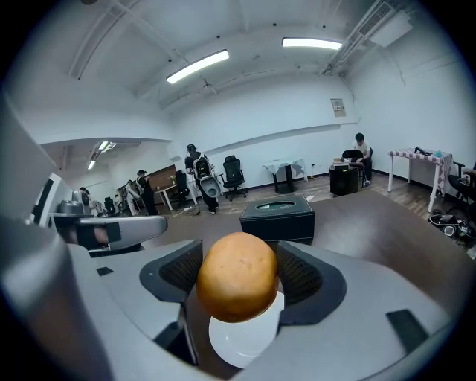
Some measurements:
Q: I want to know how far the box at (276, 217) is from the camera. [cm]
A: I'd say 29.5 cm.
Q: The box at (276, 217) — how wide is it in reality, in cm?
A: 14.8 cm
